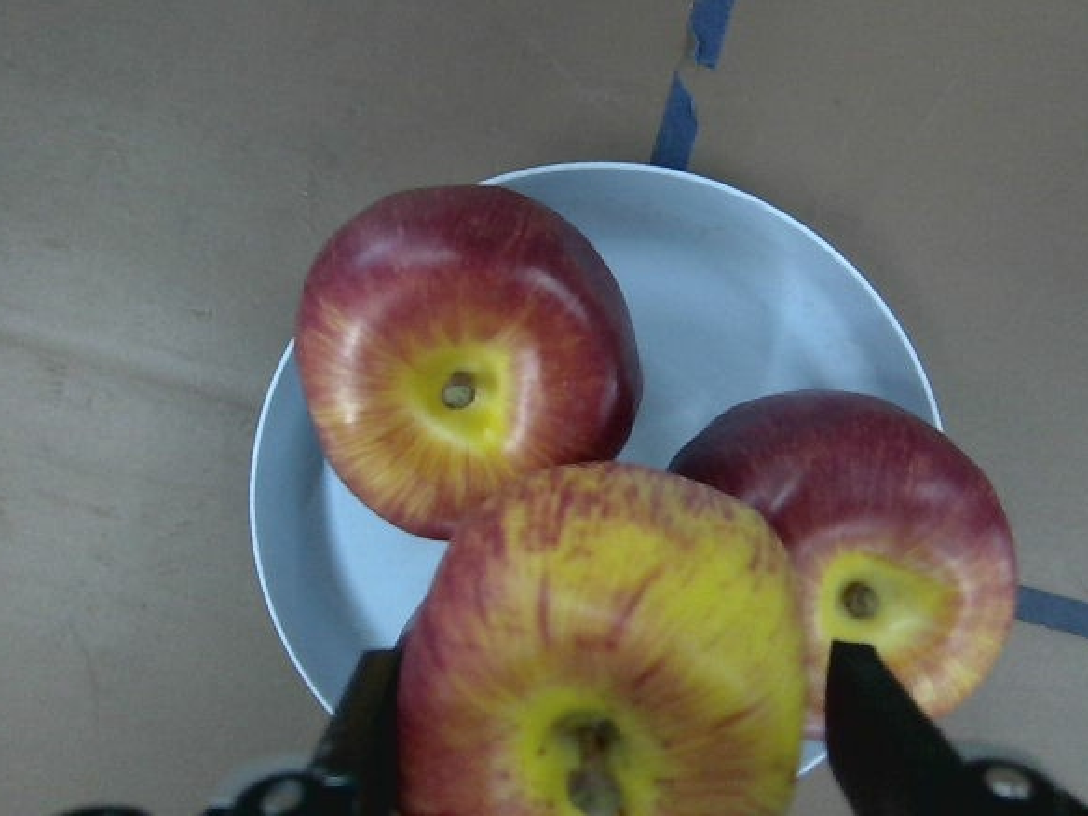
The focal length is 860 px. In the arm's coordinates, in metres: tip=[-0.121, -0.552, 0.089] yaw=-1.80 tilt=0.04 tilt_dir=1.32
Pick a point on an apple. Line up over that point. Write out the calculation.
Apple: at (602, 649)
Going straight down, the gripper lands at: (615, 686)
Error right in the picture ≈ -0.003 m
Error up in the picture ≈ 0.024 m
Picture right, in the arm's axes = (cos(yaw), sin(yaw)) = (cos(-1.80), sin(-1.80)) = (-0.227, -0.974)
Picture up, in the arm's axes = (-sin(yaw), cos(yaw)) = (0.974, -0.227)
Move = error right × picture right + error up × picture up = -0.003 × (-0.227, -0.974) + 0.024 × (0.974, -0.227) = (0.024, -0.003) m
New position = tip + move = (-0.121, -0.552) + (0.024, -0.003) = (-0.097, -0.555) m
Distance to move = √(0.024² + (-0.003)²) = 0.024 m
Lined up to begin with (within 0.02 m)? 0.024 ≥ 0.02, so no
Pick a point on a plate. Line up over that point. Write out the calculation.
Plate: at (751, 276)
Going straight down, the gripper lands at: (615, 686)
Error right in the picture ≈ 0.040 m
Error up in the picture ≈ 0.076 m
Picture right, in the arm's axes = (cos(yaw), sin(yaw)) = (cos(-1.80), sin(-1.80)) = (-0.227, -0.974)
Picture up, in the arm's axes = (-sin(yaw), cos(yaw)) = (0.974, -0.227)
Move = error right × picture right + error up × picture up = 0.040 × (-0.227, -0.974) + 0.076 × (0.974, -0.227) = (0.065, -0.056) m
New position = tip + move = (-0.121, -0.552) + (0.065, -0.056) = (-0.056, -0.608) m
Distance to move = √(0.065² + (-0.056)²) = 0.086 m
Lined up to begin with (within 0.02 m)? 0.086 ≥ 0.02, so no
